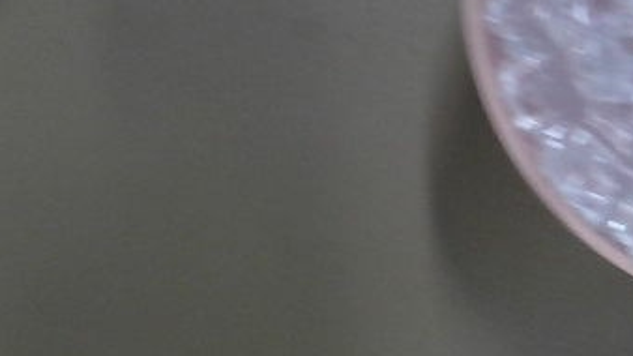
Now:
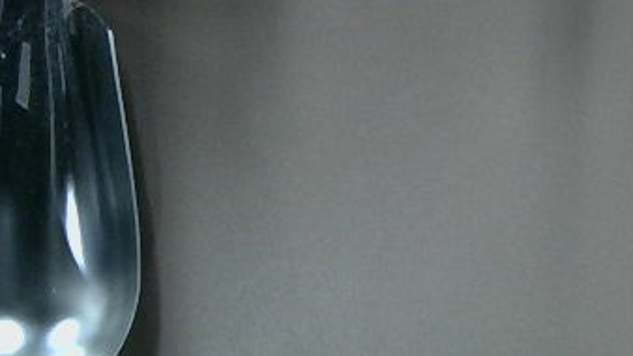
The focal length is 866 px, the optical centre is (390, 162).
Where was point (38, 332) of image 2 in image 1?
out of view
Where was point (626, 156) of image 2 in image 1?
out of view
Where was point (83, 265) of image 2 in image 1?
out of view
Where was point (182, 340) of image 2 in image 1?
out of view
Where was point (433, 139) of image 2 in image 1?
out of view
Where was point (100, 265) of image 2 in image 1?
out of view
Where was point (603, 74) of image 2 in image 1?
out of view
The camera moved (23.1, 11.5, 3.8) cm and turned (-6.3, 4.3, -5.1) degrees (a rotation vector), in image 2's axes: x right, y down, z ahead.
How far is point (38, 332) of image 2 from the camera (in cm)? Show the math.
In image 1: out of view, so can't triangulate
Estimated depth: about 28.9 cm
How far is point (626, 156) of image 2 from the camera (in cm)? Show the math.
In image 1: out of view, so can't triangulate
Estimated depth: about 33.3 cm
